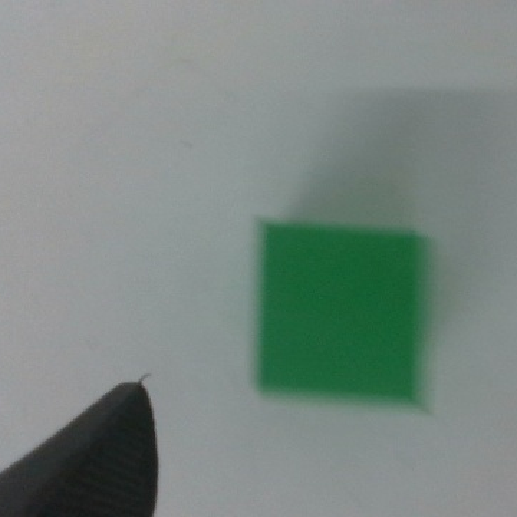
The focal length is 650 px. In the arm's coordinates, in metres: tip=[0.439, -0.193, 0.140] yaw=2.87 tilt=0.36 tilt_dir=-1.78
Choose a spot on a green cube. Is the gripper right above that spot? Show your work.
Green cube: pixel (342, 273)
Where the gripper would land: (357, 336)
Gap right in the picture ≈ -0.005 m
Gap up in the picture ≈ 0.022 m
Picture right, in the arm's axes = (cos(yaw), sin(yaw)) = (cos(2.87), sin(2.87)) = (-0.963, 0.268)
Picture up, in the arm's axes = (-sin(yaw), cos(yaw)) = (-0.268, -0.963)
Move = gap right * picture right + gap up * picture up = -0.005 * (-0.963, 0.268) + 0.022 * (-0.268, -0.963) = (-0.001, -0.023) m
Goal = tip + move = (0.439, -0.193) + (-0.001, -0.023) = (0.438, -0.216) m
Length of the move = sqrt((-0.001)^2 + (-0.023)^2) = 0.023 m
Lined up (within 0.02 m)? 0.023 >= 0.02, so no
